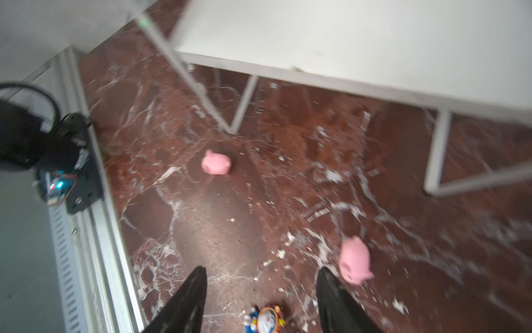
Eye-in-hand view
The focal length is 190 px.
Treating the picture as a map oriented with north at the top, which is further south: the pink pig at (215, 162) or the blue cartoon figurine? the blue cartoon figurine
Which of the pink pig or the blue cartoon figurine would a wiper moving downward from the image's top border reach sooner? the pink pig
On which side of the pink pig, left or right as the camera sees it, should a brace go so it doesn't tip when the gripper pulls it sideways? right
